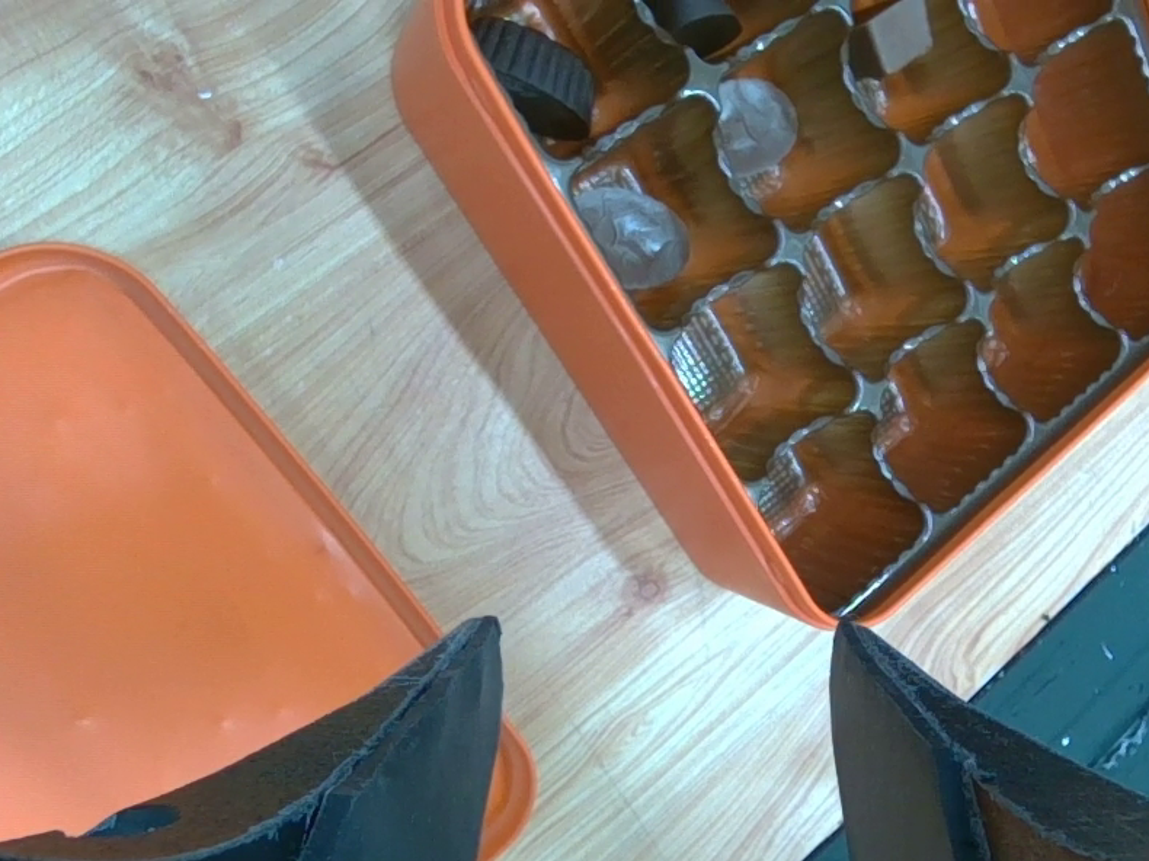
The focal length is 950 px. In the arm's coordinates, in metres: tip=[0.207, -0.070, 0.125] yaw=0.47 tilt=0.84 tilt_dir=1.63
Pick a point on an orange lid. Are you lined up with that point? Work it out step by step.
Orange lid: pixel (13, 567)
Spot straight below the gripper: (490, 550)
Error right in the picture ≈ -0.110 m
Error up in the picture ≈ 0.003 m
Picture right, in the arm's axes = (cos(yaw), sin(yaw)) = (cos(0.47), sin(0.47)) = (0.892, 0.453)
Picture up, in the arm's axes = (-sin(yaw), cos(yaw)) = (-0.453, 0.892)
Move = error right × picture right + error up × picture up = -0.110 × (0.892, 0.453) + 0.003 × (-0.453, 0.892) = (-0.099, -0.047) m
New position = tip + move = (0.207, -0.070) + (-0.099, -0.047) = (0.108, -0.117) m
Distance to move = √((-0.099)² + (-0.047)²) = 0.110 m
Lined up (within 0.02 m)? 0.110 ≥ 0.02, so no
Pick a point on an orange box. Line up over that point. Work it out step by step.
Orange box: pixel (567, 282)
Spot straight below the gripper: (490, 550)
Error right in the picture ≈ 0.008 m
Error up in the picture ≈ 0.067 m
Picture right, in the arm's axes = (cos(yaw), sin(yaw)) = (cos(0.47), sin(0.47)) = (0.892, 0.453)
Picture up, in the arm's axes = (-sin(yaw), cos(yaw)) = (-0.453, 0.892)
Move = error right × picture right + error up × picture up = 0.008 × (0.892, 0.453) + 0.067 × (-0.453, 0.892) = (-0.023, 0.063) m
New position = tip + move = (0.207, -0.070) + (-0.023, 0.063) = (0.184, -0.007) m
Distance to move = √((-0.023)² + 0.063²) = 0.067 m
Already lined up (within 0.02 m)? 0.067 ≥ 0.02, so no
